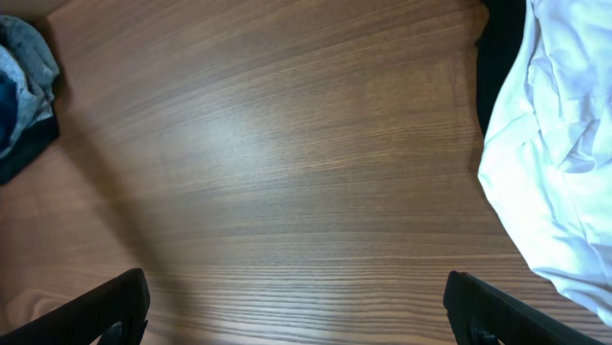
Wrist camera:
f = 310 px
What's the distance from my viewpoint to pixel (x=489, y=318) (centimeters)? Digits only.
7.5
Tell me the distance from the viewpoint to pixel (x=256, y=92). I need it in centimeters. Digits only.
43.2
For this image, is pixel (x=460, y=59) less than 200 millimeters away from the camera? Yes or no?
No.
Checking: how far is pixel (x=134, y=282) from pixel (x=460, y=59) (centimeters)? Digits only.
36.1
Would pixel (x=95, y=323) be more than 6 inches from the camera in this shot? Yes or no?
No.
